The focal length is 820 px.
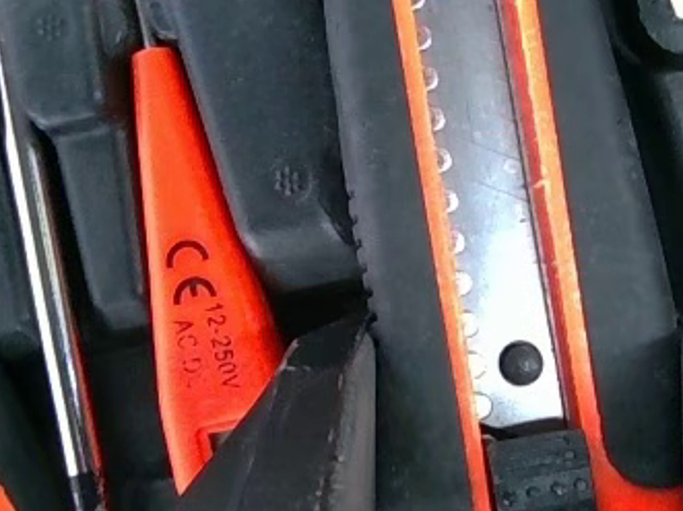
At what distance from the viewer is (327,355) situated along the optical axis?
0.081 m

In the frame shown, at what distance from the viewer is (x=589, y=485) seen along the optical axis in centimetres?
8.2

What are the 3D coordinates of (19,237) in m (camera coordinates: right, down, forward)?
(-0.041, -0.002, 0.110)

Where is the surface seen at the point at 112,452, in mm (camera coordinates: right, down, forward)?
(-30, 26, 111)

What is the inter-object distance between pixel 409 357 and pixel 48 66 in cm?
5.9

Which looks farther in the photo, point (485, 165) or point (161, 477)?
point (161, 477)

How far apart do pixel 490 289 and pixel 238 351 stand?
0.033 meters

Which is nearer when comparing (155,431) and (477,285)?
(477,285)

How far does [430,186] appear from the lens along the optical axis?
90 mm

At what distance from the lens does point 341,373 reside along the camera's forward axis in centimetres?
7.7

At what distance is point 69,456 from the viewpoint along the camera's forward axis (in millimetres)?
106

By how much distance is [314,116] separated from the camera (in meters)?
0.104

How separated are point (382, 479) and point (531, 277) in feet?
0.089

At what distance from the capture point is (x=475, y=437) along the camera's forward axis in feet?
0.278

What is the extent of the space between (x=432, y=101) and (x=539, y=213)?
0.68 inches

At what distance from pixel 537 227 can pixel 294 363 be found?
3.0cm

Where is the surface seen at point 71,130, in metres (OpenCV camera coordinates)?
(-0.034, -0.016, 0.109)

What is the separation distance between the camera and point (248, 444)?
68 mm

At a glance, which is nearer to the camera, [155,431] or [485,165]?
[485,165]

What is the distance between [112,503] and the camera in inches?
4.34
